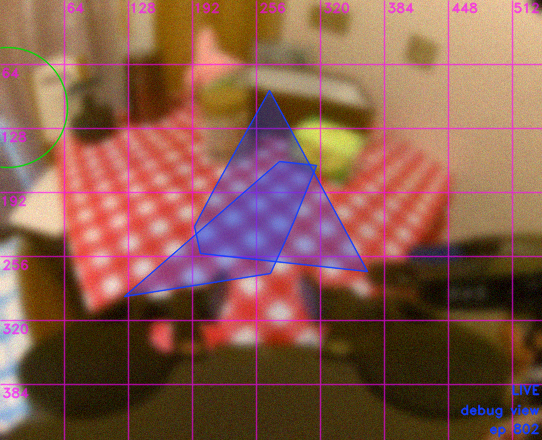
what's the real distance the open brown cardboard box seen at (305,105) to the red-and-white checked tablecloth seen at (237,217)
30.1 cm
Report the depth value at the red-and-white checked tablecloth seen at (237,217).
41.6 cm
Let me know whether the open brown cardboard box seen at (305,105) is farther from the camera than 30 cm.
yes
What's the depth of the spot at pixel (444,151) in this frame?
57.9 cm
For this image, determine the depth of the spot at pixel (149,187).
44.0 cm
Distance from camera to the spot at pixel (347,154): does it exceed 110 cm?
no
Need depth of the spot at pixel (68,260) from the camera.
103.9 cm
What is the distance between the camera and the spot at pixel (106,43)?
97.8 cm
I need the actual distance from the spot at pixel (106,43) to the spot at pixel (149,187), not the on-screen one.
127.5 cm
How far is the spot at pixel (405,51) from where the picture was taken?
52.8 cm
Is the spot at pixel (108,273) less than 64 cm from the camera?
yes
